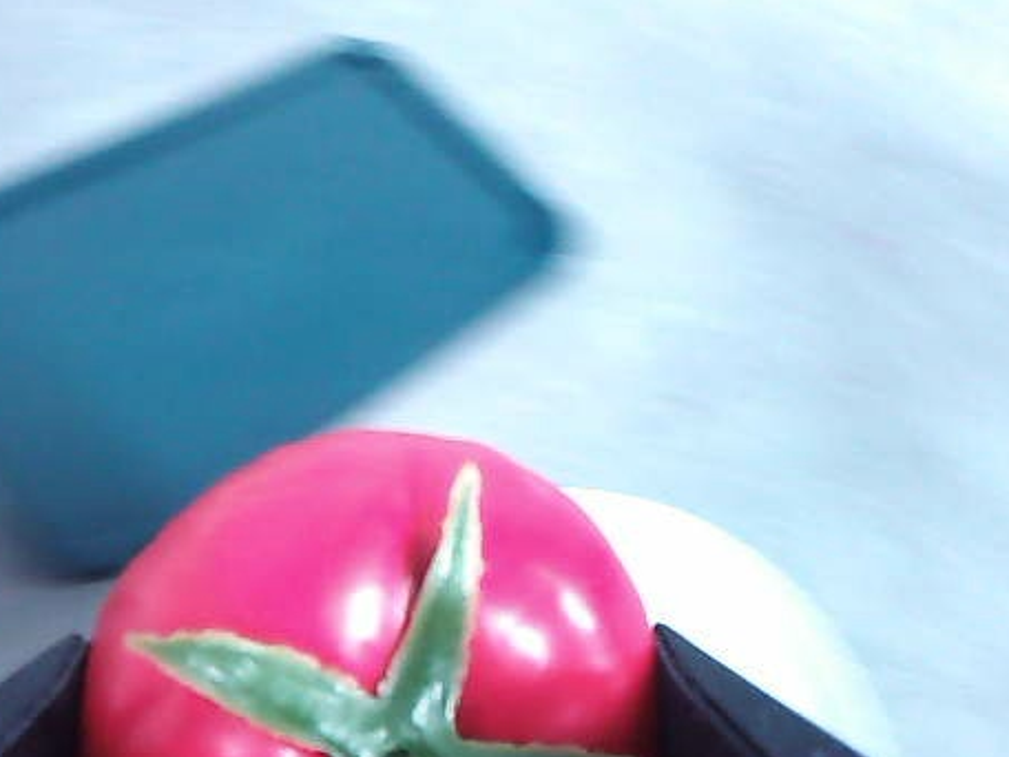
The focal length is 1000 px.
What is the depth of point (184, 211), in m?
0.415
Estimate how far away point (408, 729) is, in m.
0.103
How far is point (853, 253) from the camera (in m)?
0.498
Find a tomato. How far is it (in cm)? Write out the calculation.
Pixel: (295, 609)
Edge pixels: (85, 689), (651, 689)
Span in pixels = 651 - 85 = 566 px
Actual span ≈ 6.4 cm
Depth = focal length · actual span / span in pixels = 1000 · 6.4 / 566 = 11.3 cm
